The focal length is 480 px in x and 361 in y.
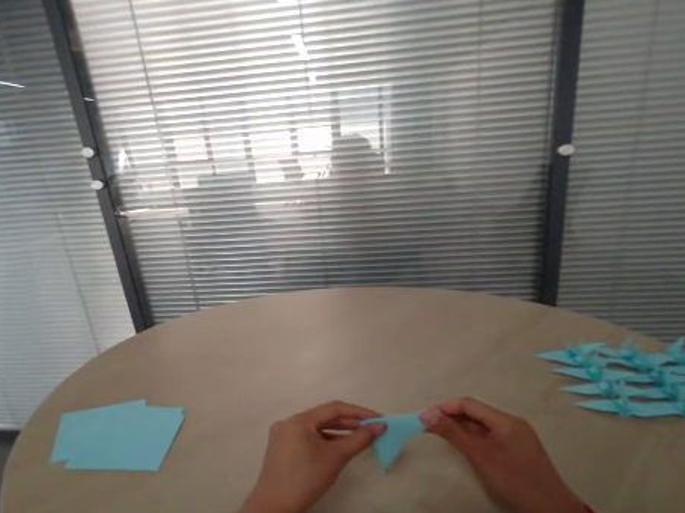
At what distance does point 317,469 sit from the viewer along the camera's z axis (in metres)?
0.360

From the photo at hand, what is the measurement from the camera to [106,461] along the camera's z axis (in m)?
0.467

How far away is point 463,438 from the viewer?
1.256 ft

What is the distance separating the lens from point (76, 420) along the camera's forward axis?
0.542 meters

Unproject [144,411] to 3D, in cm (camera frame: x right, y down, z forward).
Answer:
(-24.5, 25.4, 56.4)

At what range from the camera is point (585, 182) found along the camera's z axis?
120.7 cm

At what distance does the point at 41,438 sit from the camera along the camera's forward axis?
505 mm

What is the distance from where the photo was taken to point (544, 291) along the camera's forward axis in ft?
4.387

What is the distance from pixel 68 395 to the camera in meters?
0.605

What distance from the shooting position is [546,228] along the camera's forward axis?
1.250 metres
